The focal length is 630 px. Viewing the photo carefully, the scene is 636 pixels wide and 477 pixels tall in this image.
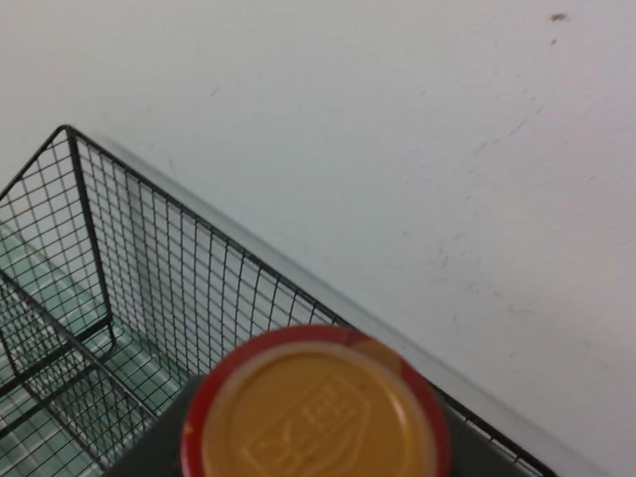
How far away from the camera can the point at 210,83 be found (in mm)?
343

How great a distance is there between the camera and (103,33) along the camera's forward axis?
381mm

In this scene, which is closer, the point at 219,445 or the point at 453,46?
the point at 219,445

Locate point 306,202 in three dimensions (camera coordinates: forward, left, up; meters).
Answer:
(0.346, 0.007, 0.020)

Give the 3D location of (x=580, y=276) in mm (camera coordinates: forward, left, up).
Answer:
(262, -105, -15)

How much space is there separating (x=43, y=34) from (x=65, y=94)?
43 mm

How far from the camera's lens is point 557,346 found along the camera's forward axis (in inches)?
11.42

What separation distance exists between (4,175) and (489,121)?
52.4 cm

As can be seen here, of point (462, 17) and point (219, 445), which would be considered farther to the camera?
point (462, 17)

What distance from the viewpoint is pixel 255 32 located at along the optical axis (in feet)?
0.99

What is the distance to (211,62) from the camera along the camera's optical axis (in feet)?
1.10

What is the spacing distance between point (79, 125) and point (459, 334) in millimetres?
311

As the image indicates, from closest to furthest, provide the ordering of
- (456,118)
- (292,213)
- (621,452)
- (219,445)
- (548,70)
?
(219,445) → (548,70) → (456,118) → (621,452) → (292,213)

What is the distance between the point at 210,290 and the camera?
1.514 feet

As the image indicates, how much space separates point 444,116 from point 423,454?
204 mm

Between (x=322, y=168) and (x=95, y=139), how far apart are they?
215 mm

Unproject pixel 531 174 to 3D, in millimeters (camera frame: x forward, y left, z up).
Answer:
(252, -82, 25)

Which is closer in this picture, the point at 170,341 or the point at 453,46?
the point at 453,46

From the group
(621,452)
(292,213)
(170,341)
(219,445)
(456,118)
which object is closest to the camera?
(219,445)

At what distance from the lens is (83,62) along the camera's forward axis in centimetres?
41.4

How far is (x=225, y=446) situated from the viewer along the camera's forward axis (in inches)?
2.99

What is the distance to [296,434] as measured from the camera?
77 mm

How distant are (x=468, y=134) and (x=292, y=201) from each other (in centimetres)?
12.1
